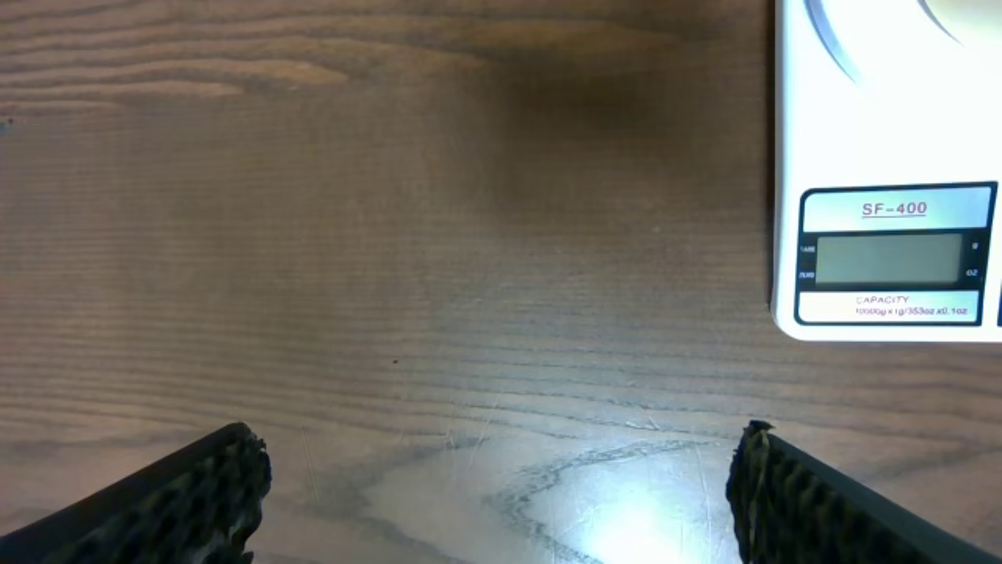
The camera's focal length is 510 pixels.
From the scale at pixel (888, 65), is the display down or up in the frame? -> Down
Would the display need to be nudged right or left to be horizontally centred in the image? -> Left
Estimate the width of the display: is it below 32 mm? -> Yes
